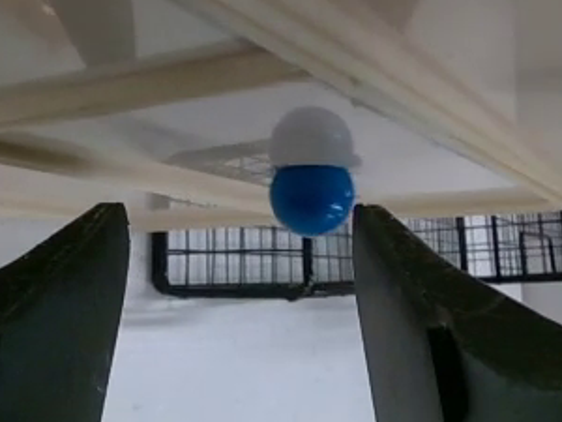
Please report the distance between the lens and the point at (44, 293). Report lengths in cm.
9.8 cm

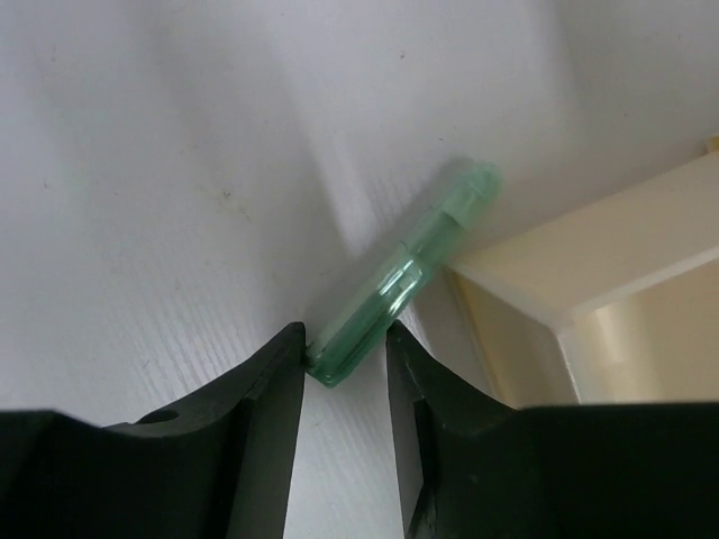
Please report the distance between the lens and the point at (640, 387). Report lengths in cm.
16.9 cm

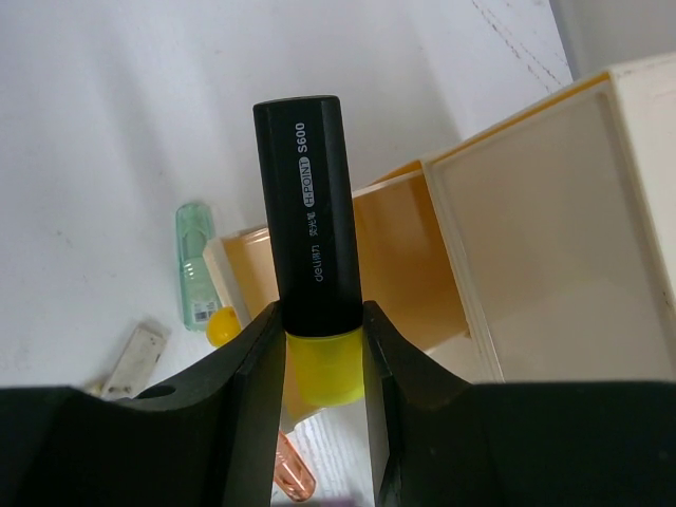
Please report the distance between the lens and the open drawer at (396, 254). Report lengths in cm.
17.6 cm

